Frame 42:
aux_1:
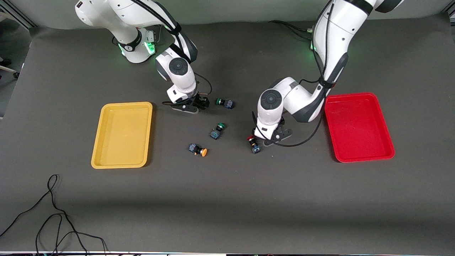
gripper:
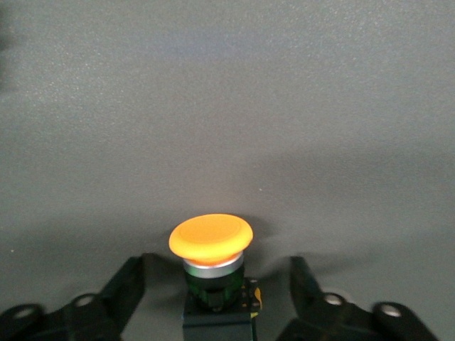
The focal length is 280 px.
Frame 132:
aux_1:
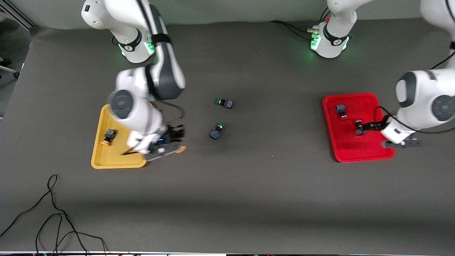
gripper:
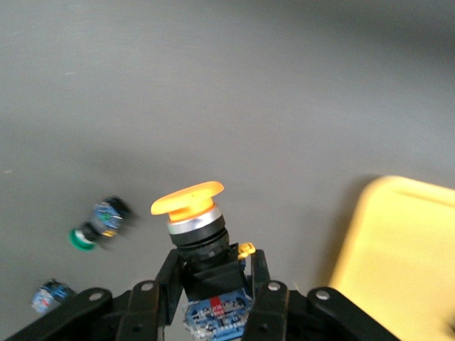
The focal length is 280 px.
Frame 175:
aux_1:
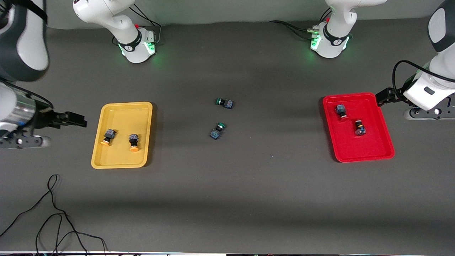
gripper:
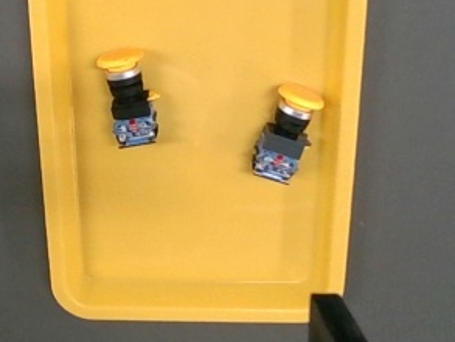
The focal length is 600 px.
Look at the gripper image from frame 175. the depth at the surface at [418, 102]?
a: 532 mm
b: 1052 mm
a: 532 mm
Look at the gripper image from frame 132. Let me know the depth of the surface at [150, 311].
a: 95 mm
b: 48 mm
a: 95 mm
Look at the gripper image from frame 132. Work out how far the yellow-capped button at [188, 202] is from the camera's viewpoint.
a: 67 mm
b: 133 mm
b: 133 mm
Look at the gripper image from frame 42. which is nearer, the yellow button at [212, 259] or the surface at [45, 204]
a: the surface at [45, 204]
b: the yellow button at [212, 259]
b: the yellow button at [212, 259]
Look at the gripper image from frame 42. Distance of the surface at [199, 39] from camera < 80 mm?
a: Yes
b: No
b: No
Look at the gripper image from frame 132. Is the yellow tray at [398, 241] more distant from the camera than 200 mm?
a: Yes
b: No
a: Yes
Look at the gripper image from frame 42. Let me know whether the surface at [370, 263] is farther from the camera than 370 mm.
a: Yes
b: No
b: No
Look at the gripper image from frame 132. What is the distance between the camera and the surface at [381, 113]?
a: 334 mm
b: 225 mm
a: 334 mm
